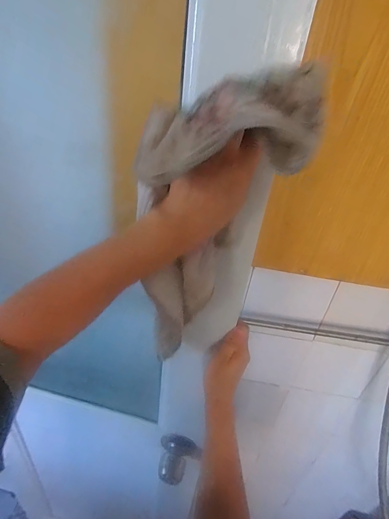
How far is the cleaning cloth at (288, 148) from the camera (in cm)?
28.9
